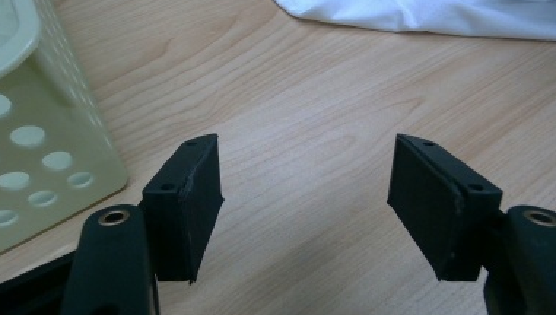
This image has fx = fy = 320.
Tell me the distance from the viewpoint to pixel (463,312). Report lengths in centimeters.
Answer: The depth is 12 centimeters.
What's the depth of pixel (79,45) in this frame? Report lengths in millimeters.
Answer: Its depth is about 214 millimeters.
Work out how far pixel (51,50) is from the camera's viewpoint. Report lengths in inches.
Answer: About 4 inches.
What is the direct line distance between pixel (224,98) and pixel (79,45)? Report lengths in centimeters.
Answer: Roughly 12 centimeters in a straight line.
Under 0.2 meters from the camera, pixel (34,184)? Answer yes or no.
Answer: Yes.
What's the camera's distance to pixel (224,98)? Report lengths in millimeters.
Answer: It's 183 millimeters away.
